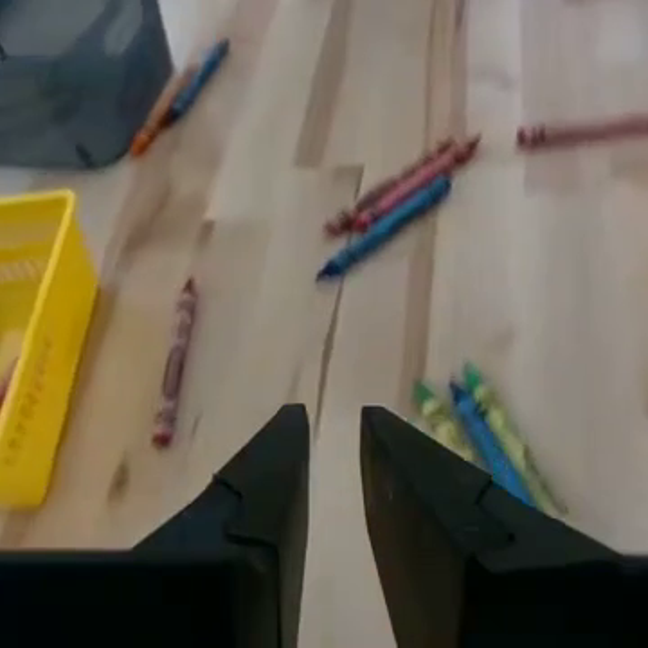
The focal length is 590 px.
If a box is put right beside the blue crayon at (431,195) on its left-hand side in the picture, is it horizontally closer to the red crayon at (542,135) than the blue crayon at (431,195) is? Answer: no
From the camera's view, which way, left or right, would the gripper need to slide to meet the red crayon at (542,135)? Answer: right
